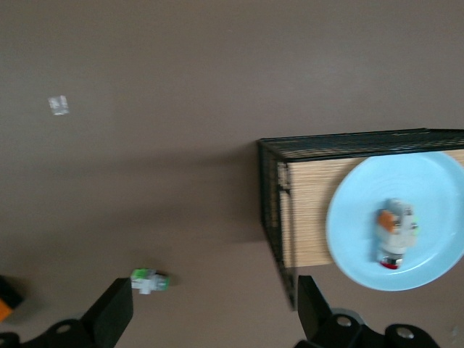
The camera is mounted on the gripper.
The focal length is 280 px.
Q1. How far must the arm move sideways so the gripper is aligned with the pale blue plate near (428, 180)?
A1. Right 9.8 inches

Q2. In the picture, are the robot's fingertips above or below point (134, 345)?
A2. Above

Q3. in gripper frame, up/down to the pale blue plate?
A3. Up 1.6 inches

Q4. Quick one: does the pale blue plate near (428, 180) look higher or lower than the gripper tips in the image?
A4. Higher

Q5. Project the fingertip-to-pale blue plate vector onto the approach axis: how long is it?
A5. Approximately 7.2 inches

